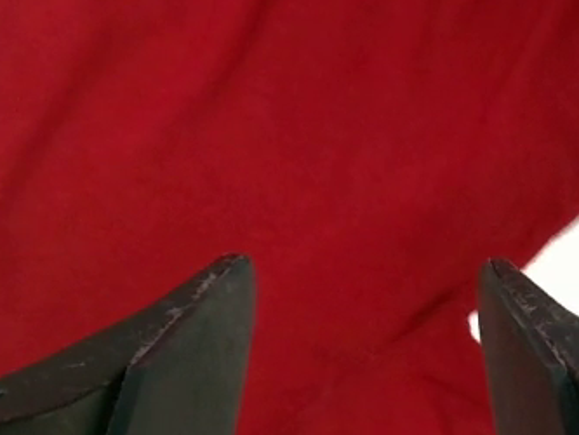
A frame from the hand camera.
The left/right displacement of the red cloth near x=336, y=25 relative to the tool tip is 18 mm to the left.
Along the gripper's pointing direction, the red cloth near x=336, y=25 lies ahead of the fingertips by 161 mm.
